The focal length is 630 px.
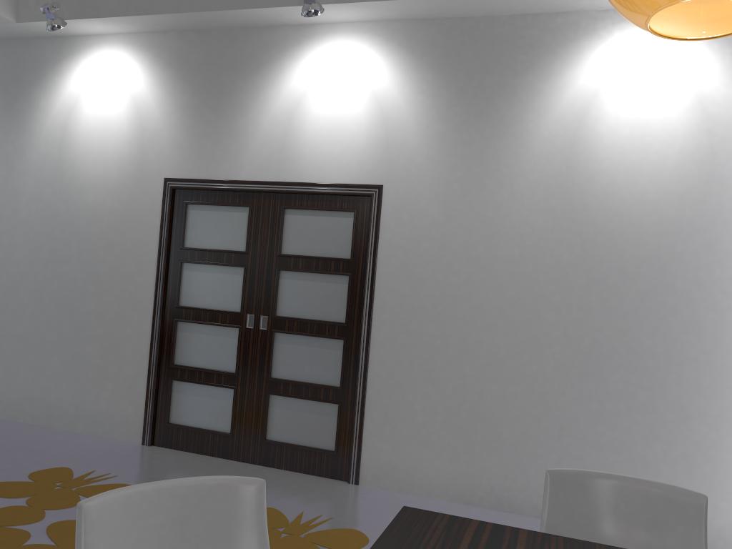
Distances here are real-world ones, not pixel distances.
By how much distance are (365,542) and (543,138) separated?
2.64 m

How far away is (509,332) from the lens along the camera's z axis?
4061 mm

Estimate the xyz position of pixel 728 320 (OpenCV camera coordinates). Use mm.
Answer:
(2109, 268, 3685)

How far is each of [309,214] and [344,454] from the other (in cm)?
171

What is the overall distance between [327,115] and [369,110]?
32cm

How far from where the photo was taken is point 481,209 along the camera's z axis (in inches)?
163

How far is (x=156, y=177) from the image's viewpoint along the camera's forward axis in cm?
491

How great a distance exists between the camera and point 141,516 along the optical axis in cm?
165

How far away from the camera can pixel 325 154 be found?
4.49 meters

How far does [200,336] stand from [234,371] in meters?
0.38

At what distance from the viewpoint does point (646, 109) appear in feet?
12.7

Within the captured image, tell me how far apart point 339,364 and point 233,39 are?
2538 mm

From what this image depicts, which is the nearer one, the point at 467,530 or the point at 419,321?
the point at 467,530

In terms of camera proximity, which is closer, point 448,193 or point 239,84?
point 448,193

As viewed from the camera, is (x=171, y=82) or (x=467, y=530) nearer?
(x=467, y=530)

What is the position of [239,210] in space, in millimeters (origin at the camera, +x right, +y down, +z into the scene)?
(-941, -477, 4728)

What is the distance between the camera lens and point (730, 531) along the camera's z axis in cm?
364

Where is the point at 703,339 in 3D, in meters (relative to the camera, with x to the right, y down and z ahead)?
(1.98, 0.38, 3.72)

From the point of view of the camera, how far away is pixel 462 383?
4.14 metres

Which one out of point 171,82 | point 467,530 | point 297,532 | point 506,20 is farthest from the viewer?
point 171,82

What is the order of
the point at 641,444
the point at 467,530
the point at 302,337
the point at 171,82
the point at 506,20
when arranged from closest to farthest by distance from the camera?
the point at 467,530 < the point at 641,444 < the point at 506,20 < the point at 302,337 < the point at 171,82

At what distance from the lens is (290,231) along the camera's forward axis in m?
4.59

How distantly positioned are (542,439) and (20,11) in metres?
5.04
